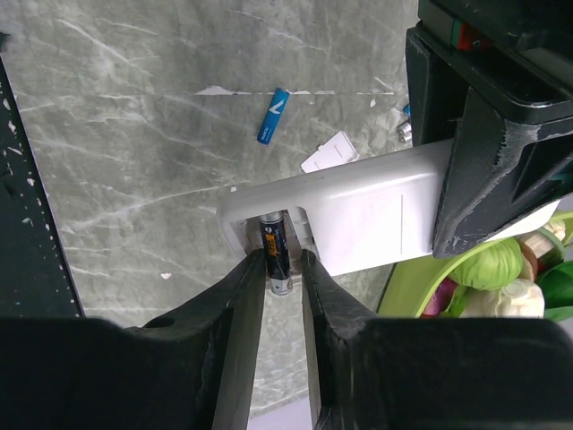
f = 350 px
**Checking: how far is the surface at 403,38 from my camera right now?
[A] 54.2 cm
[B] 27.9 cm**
[B]

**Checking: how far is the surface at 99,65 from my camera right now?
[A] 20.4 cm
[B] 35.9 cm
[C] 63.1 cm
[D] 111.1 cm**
[A]

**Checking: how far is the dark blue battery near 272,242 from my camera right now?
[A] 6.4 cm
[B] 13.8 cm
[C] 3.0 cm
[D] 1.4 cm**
[B]

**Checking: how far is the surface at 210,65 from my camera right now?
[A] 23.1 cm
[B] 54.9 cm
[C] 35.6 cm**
[A]

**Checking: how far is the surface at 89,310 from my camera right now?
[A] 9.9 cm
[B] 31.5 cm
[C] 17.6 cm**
[B]

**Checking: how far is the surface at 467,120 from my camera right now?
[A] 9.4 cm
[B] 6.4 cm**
[A]

